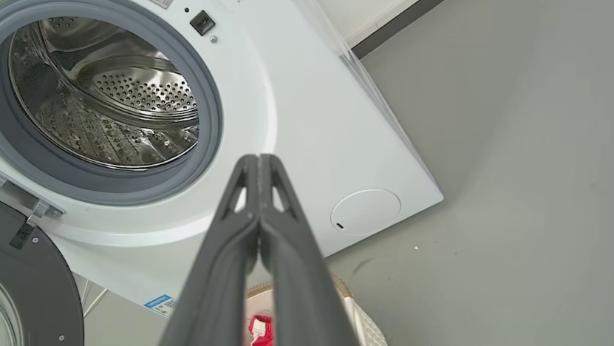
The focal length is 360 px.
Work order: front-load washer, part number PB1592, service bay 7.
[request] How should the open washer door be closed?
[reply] Swing it gently on its hinge until it latches.
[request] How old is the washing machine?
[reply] The photo can't show its age.
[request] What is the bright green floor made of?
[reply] The floor is grey, not green; its material is unclear.
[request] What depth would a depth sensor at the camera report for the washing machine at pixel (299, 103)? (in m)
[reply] 0.466 meters
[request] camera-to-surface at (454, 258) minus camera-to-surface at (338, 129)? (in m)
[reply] 0.105 meters
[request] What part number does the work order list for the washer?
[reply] PB1592
